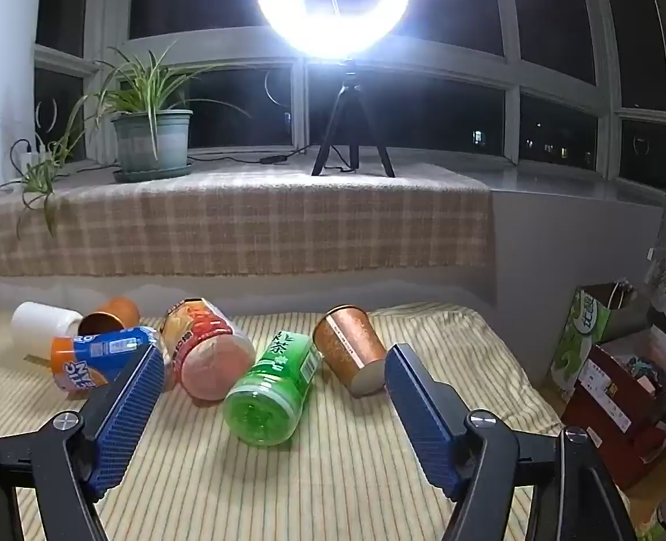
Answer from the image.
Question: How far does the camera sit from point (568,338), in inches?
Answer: about 25.8 inches

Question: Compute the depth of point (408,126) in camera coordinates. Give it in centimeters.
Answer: about 123.8 centimeters

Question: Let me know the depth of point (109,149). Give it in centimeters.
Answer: about 99.4 centimeters

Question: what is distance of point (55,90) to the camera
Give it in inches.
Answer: about 28.0 inches

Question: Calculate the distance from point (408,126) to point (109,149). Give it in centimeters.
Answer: about 108.7 centimeters

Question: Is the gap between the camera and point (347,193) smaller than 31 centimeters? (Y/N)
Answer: N

